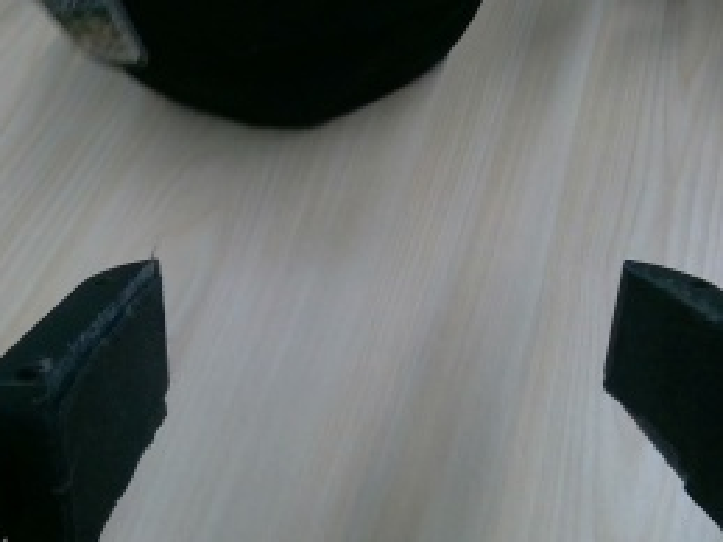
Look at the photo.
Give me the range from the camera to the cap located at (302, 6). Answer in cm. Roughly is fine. approx. 20 centimetres
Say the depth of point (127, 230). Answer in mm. approx. 238 millimetres
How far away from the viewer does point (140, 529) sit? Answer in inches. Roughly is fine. approx. 7 inches
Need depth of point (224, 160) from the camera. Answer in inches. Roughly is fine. approx. 10 inches
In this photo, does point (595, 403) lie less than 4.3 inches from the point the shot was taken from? no
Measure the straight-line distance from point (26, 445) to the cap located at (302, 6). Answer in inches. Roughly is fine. approx. 7 inches
